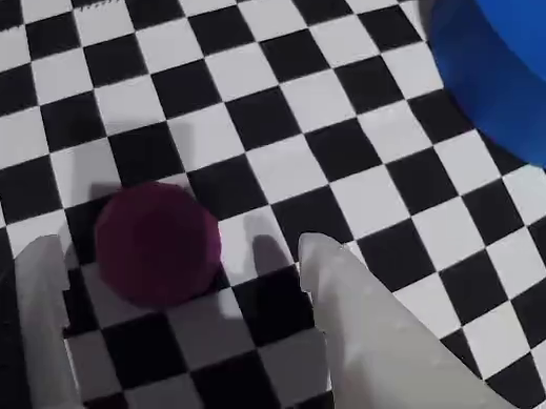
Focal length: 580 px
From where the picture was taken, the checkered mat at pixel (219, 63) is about 20.1 cm away.
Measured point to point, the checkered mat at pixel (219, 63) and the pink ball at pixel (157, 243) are 8.2 cm apart.
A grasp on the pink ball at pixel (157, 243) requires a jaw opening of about 3.3 cm.
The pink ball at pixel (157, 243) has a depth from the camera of 14.1 cm.
